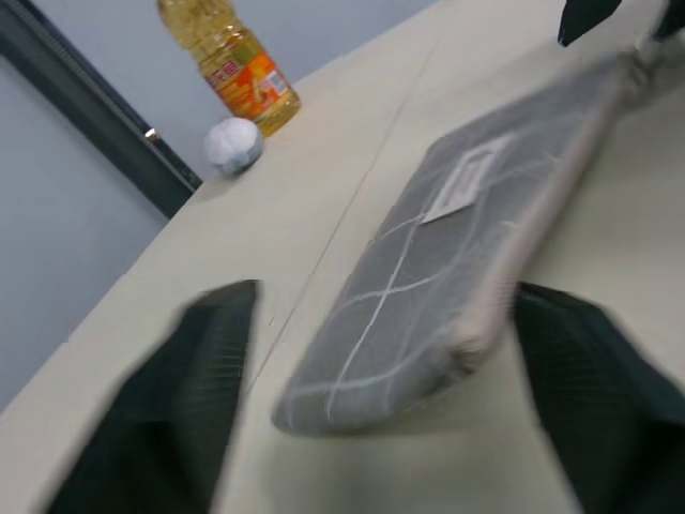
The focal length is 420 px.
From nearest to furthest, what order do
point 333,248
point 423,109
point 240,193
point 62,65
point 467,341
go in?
1. point 467,341
2. point 333,248
3. point 423,109
4. point 240,193
5. point 62,65

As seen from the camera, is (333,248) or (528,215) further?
(333,248)

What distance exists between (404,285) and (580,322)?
0.079m

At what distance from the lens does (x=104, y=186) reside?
32.51 inches

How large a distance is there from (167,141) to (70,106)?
0.174 meters

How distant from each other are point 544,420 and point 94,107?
911 millimetres

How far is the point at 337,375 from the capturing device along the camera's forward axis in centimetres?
13.6

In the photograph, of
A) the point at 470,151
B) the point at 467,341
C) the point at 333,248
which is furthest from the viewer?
the point at 333,248

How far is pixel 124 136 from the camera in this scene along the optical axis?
0.813 meters

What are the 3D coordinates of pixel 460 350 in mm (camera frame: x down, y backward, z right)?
(18, -87, 24)

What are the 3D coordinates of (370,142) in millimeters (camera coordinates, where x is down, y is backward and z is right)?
(-103, -371, 24)

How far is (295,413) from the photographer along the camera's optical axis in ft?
0.457

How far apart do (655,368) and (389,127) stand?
33.6cm

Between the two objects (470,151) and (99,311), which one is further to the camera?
(99,311)

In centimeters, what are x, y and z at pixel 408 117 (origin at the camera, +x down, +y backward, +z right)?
(-12.4, -36.4, 5.6)

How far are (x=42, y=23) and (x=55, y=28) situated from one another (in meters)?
0.018

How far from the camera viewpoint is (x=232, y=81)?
582 millimetres

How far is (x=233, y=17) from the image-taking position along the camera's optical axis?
575 millimetres

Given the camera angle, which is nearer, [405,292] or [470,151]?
[405,292]

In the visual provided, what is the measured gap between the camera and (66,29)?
73.8 cm

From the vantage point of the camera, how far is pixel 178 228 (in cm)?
55.0

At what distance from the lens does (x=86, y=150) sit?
0.809m

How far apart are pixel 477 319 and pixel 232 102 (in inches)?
23.23
